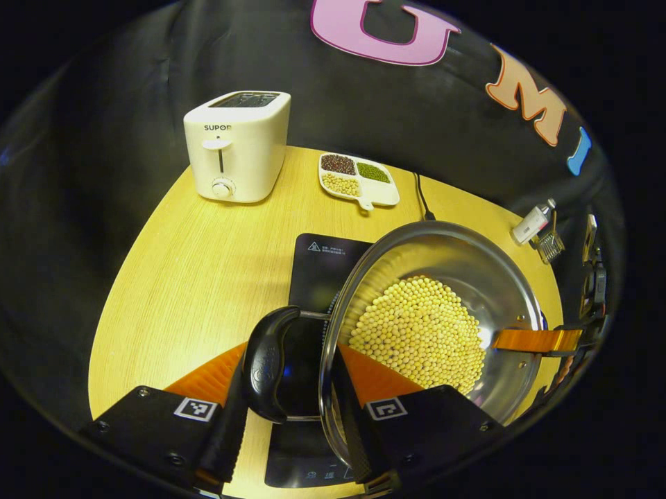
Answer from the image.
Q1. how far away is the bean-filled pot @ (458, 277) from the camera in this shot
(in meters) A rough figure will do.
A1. 0.24 meters

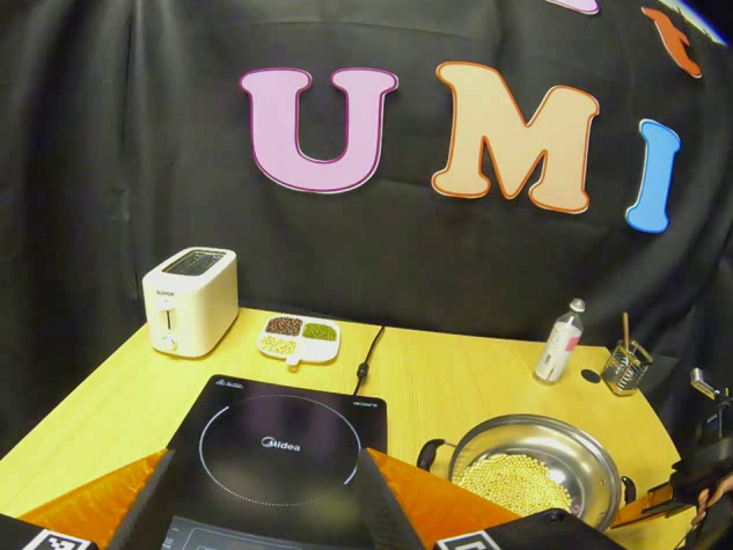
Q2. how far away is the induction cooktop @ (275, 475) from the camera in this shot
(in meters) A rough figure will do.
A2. 0.34 meters

